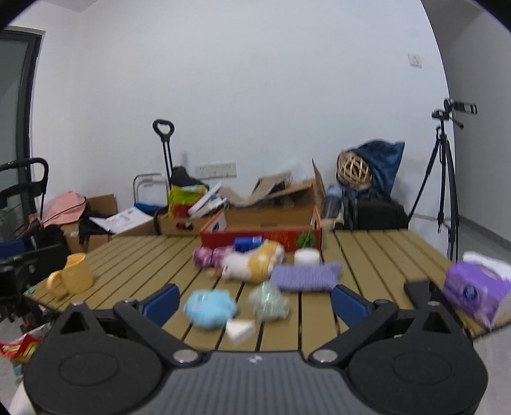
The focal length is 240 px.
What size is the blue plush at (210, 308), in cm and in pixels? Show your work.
Actual span: about 9.0 cm
Endpoints: (182, 310), (237, 308)
Span in the image = sqrt((237 - 182)^2 + (310 - 308)^2) = 55 px
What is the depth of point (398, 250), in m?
0.57
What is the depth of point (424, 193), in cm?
114.7
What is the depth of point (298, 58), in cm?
106.8
